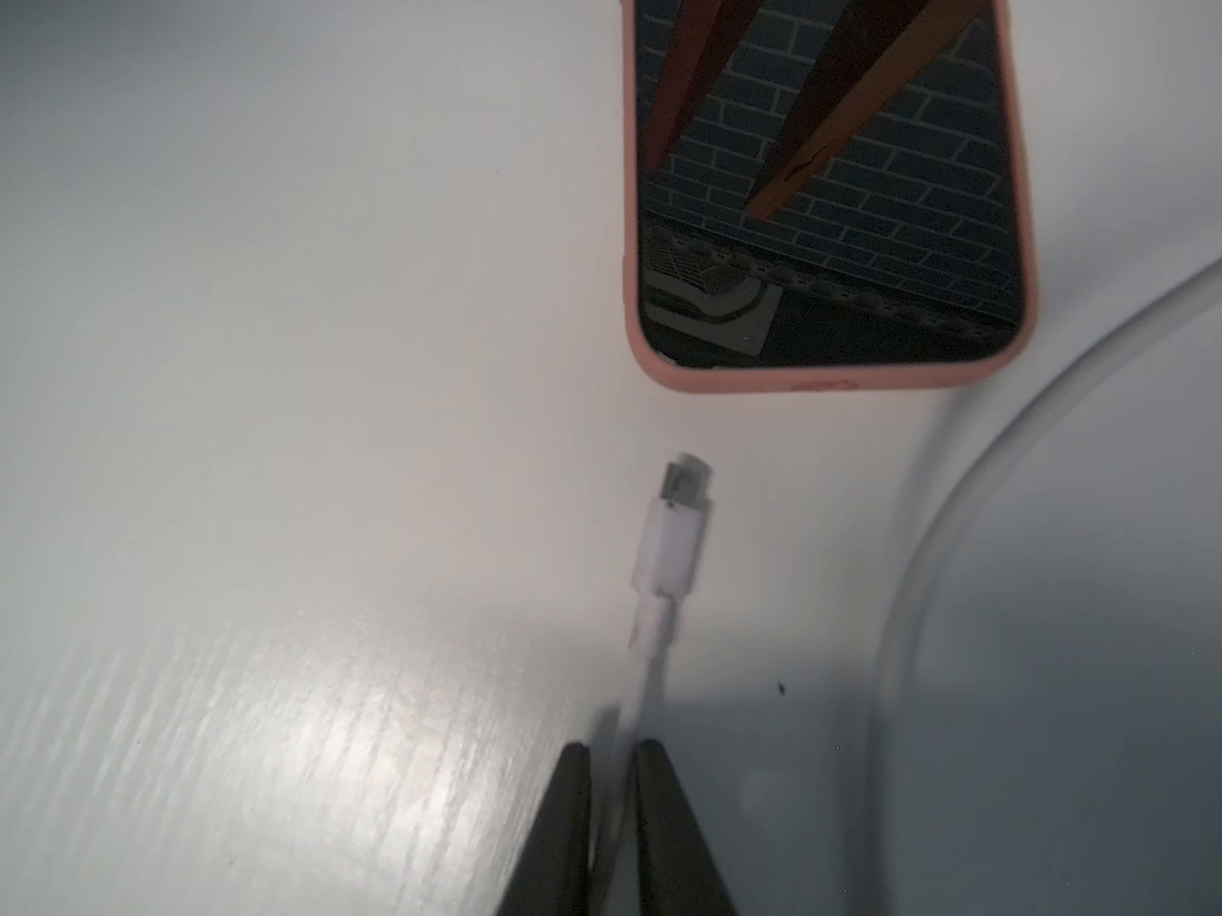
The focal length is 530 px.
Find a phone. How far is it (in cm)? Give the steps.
Position in the image: (831, 260)
Edge pixels: (625, 179), (1024, 175)
Span in the image = sqrt((1024 - 625)**2 + (179 - 175)**2) = 399 px
Physical span ~ 7.8 cm
Depth = focal length * physical span / span in the image = 530 * 7.8 / 399 = 10.4 cm
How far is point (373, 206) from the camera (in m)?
0.120
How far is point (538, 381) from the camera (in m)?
0.111
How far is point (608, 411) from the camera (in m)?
0.109
